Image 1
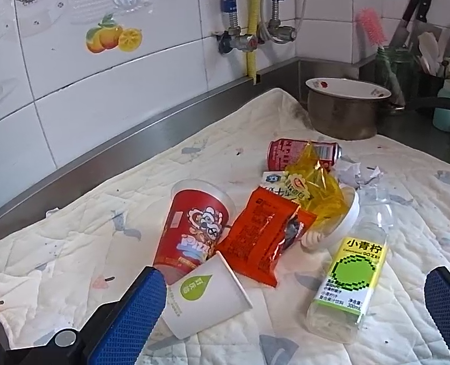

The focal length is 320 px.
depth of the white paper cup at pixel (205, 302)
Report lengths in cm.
28.9 cm
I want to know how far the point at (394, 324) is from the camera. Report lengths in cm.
27.5 cm
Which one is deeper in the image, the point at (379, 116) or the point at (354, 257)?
The point at (379, 116)
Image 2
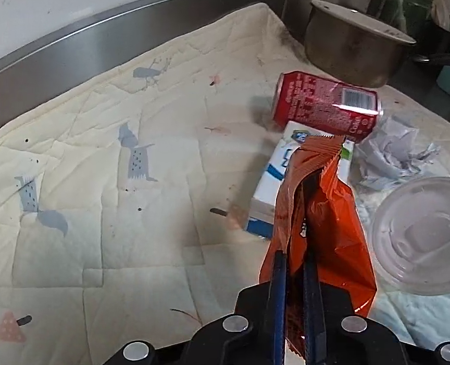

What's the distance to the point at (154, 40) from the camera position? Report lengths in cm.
34.1 cm
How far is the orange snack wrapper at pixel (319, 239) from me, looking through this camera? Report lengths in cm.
11.0 cm
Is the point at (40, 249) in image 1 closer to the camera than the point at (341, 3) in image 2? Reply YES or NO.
YES
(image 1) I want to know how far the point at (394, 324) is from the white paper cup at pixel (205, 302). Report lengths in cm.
19.4 cm
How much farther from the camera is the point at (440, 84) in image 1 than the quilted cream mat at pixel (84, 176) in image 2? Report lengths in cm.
33.9 cm
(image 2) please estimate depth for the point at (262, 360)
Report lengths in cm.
6.7 cm
